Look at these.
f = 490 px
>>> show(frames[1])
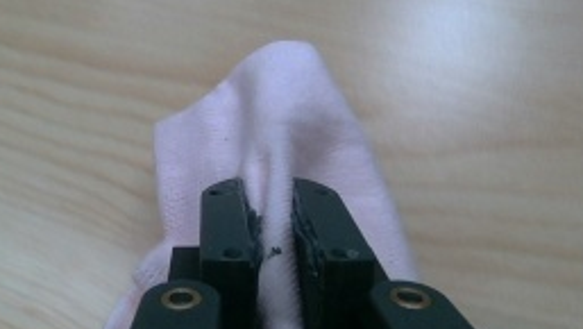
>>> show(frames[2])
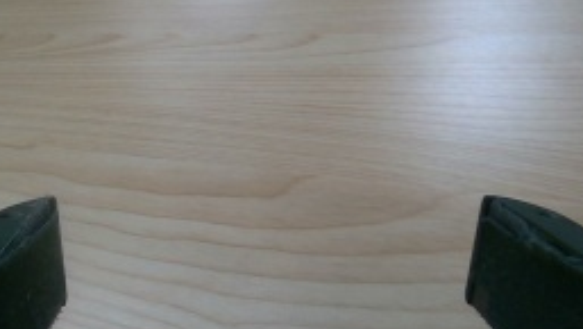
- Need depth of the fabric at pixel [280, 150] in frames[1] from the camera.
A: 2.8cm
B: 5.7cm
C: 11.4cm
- C
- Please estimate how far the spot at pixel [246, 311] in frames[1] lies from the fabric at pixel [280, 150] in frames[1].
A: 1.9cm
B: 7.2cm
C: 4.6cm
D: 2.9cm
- C
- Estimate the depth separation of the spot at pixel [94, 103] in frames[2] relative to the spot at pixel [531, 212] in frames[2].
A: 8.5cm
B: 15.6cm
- B
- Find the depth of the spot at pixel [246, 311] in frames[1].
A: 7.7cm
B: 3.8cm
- A
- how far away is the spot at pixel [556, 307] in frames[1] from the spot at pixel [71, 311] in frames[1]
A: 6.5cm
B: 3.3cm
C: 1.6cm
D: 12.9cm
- D
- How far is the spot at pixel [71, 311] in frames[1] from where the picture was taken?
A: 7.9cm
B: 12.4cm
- B
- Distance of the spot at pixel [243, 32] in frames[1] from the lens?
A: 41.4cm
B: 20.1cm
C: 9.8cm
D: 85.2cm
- B
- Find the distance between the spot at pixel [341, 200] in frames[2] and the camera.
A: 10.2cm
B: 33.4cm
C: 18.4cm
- C
